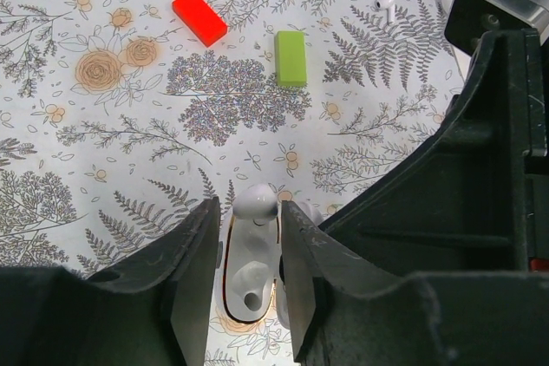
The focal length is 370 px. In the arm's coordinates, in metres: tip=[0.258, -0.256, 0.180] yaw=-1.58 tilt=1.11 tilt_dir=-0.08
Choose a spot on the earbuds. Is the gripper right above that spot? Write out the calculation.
Earbuds: pixel (258, 201)
Spot straight below the gripper: (248, 208)
Error right in the image ≈ 0.004 m
Error up in the image ≈ 0.003 m
Image right, in the arm's axes = (cos(yaw), sin(yaw)) = (cos(-1.58), sin(-1.58)) = (-0.009, -1.000)
Image up, in the arm's axes = (-sin(yaw), cos(yaw)) = (1.000, -0.009)
Move = error right × image right + error up × image up = 0.004 × (-0.009, -1.000) + 0.003 × (1.000, -0.009) = (0.003, -0.004) m
Target = tip + move = (0.258, -0.256) + (0.003, -0.004) = (0.261, -0.260) m
Length of the move = √(0.003² + (-0.004)²) = 0.005 m
Lined up (within 0.02 m)? 0.005 < 0.02, so yes
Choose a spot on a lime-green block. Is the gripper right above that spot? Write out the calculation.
Lime-green block: pixel (289, 57)
Spot straight below the gripper: (248, 208)
Error right in the image ≈ 0.056 m
Error up in the image ≈ 0.154 m
Image right, in the arm's axes = (cos(yaw), sin(yaw)) = (cos(-1.58), sin(-1.58)) = (-0.009, -1.000)
Image up, in the arm's axes = (-sin(yaw), cos(yaw)) = (1.000, -0.009)
Move = error right × image right + error up × image up = 0.056 × (-0.009, -1.000) + 0.154 × (1.000, -0.009) = (0.153, -0.057) m
Target = tip + move = (0.258, -0.256) + (0.153, -0.057) = (0.411, -0.313) m
Length of the move = √(0.153² + (-0.057)²) = 0.163 m
Lined up (within 0.02 m)? 0.163 ≥ 0.02, so no
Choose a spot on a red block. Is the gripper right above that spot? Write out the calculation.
Red block: pixel (201, 16)
Spot straight below the gripper: (248, 208)
Error right in the image ≈ -0.025 m
Error up in the image ≈ 0.191 m
Image right, in the arm's axes = (cos(yaw), sin(yaw)) = (cos(-1.58), sin(-1.58)) = (-0.009, -1.000)
Image up, in the arm's axes = (-sin(yaw), cos(yaw)) = (1.000, -0.009)
Move = error right × image right + error up × image up = -0.025 × (-0.009, -1.000) + 0.191 × (1.000, -0.009) = (0.191, 0.023) m
Target = tip + move = (0.258, -0.256) + (0.191, 0.023) = (0.449, -0.233) m
Length of the move = √(0.191² + 0.023²) = 0.192 m
Lined up (within 0.02 m)? 0.192 ≥ 0.02, so no
